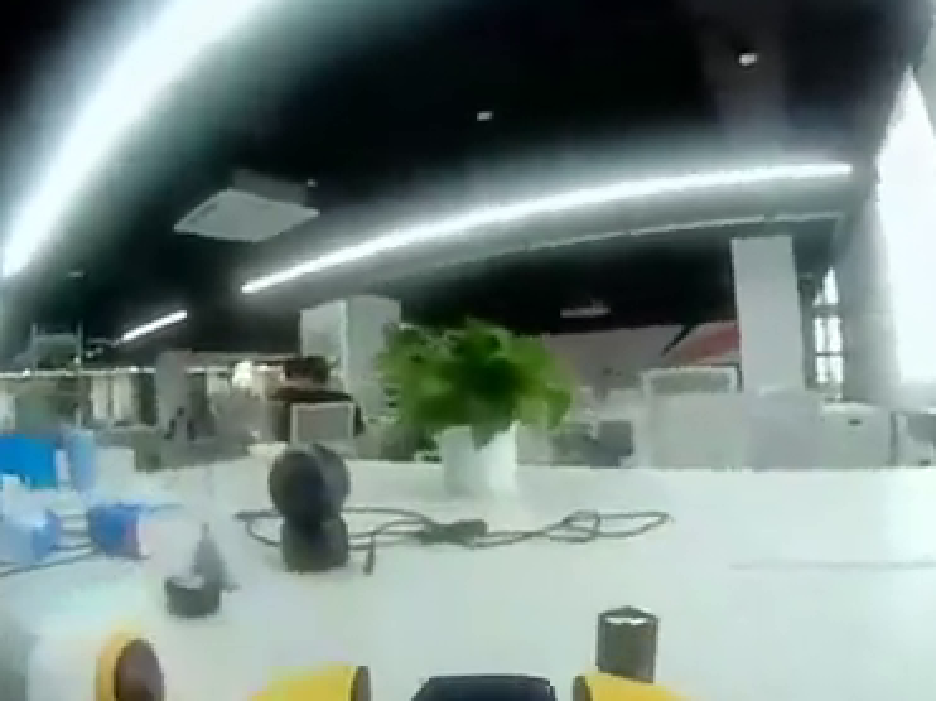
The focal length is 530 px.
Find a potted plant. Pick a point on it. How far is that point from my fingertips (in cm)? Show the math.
Where the fingertips would meet: at (539, 636), depth ≈ 12.8 cm
Potted plant: at (478, 379), depth ≈ 87.8 cm
Forward = object depth − fingertip depth = 87.8 − 12.8 = 75.0 cm
Right of the fingertips ≈ -3.9 cm
Down from the fingertips ≈ -12.1 cm
Straight-line distance = √(forward² + right² + down²) = √(75.0² + (-3.9)² + (-12.1)²) = 76.1 cm
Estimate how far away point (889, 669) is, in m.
0.25
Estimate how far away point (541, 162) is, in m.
3.41
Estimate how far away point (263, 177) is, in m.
3.18
